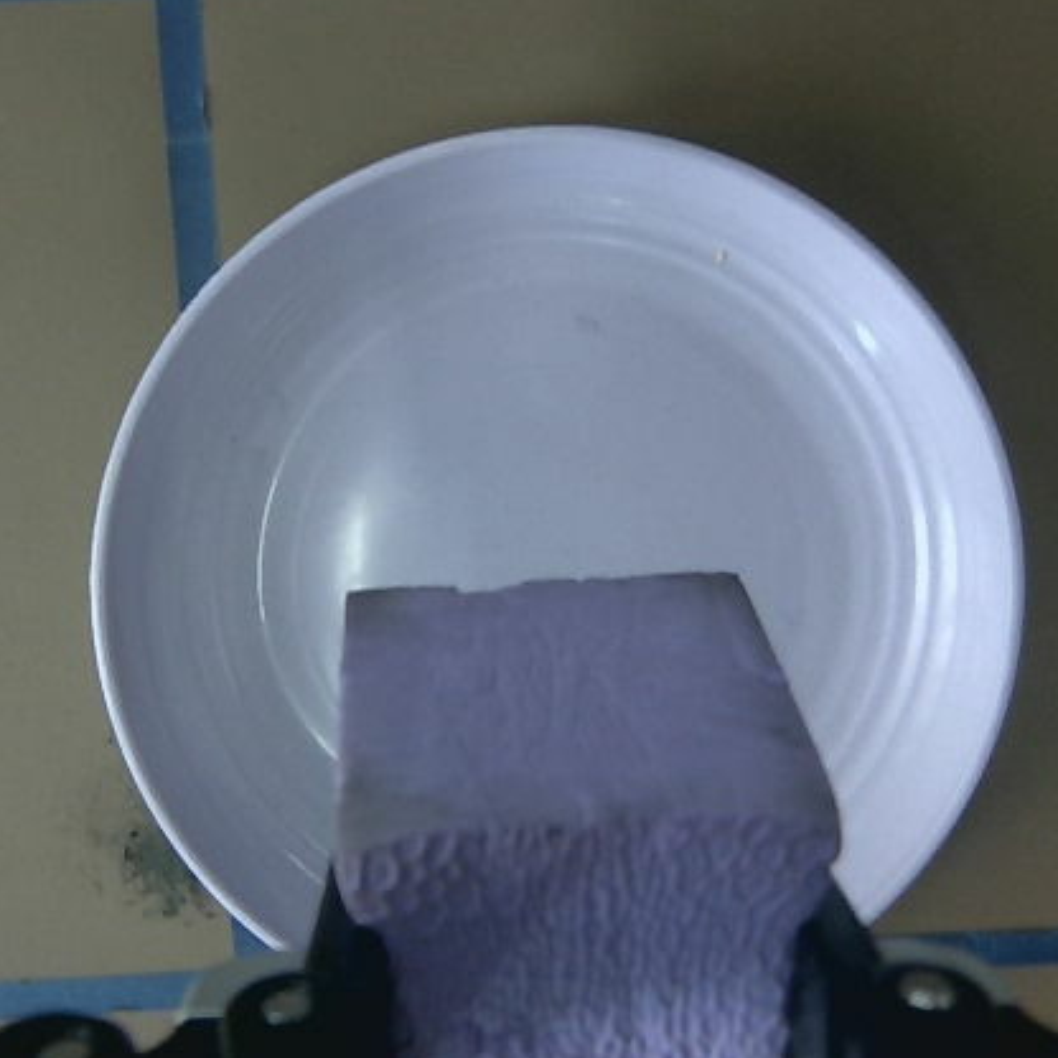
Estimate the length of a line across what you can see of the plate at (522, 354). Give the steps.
True span ~ 19.5 cm
Opposite edges: (94, 551), (1017, 507)
Span in the image = sqrt((1017 - 94)**2 + (551 - 507)**2) = 924 px
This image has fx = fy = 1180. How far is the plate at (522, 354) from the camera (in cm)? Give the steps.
Distance from the camera = focal length * true span / span in the image = 1180 * 19.5 / 924 = 24.9 cm
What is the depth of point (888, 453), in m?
0.26
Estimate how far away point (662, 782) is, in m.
0.13
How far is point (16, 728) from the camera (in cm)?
28.2
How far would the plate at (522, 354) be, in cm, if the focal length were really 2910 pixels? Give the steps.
Distance from the camera = focal length * true span / span in the image = 2910 * 19.5 / 924 = 61.4 cm
